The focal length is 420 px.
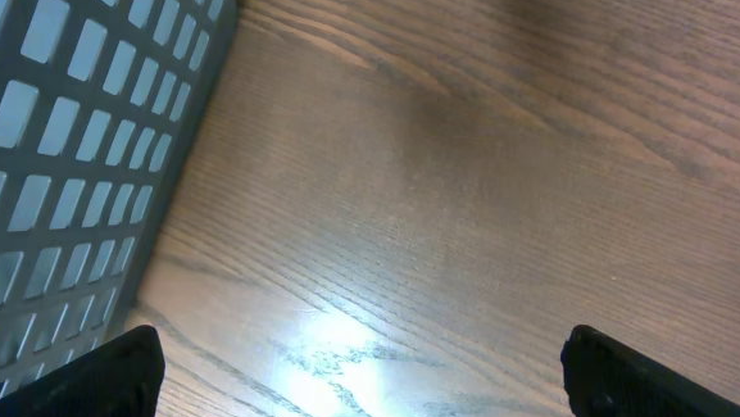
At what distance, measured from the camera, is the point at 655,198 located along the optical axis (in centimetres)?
28.7

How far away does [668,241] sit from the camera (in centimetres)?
28.5

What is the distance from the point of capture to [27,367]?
0.694 ft

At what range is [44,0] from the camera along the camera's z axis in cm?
14.7

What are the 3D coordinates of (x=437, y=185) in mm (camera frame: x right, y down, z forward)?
(49, -17, 303)

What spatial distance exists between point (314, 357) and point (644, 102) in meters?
0.295

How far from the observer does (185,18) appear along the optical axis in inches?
9.41

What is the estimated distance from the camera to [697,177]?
28.5 cm

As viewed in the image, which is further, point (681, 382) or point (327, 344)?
point (327, 344)

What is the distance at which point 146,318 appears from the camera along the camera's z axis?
32.0 cm

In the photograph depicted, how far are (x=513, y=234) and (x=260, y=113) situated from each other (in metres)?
0.208

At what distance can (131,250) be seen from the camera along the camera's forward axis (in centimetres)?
28.1

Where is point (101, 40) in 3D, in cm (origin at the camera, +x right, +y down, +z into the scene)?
(-12.0, -7.5, 18.1)

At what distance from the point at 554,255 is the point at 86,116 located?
0.953ft

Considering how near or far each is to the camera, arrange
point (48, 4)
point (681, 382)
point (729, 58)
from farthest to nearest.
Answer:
point (729, 58), point (48, 4), point (681, 382)

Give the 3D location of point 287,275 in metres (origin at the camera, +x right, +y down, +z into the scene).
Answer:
(-0.062, 0.050, 0.311)

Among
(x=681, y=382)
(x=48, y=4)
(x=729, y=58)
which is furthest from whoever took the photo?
(x=729, y=58)

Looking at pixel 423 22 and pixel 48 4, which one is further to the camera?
pixel 423 22

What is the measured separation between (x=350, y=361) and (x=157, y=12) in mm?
252

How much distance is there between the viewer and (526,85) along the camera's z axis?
0.982ft

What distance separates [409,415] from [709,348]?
0.672 feet

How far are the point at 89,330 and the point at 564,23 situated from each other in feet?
1.266

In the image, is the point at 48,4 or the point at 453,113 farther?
the point at 453,113
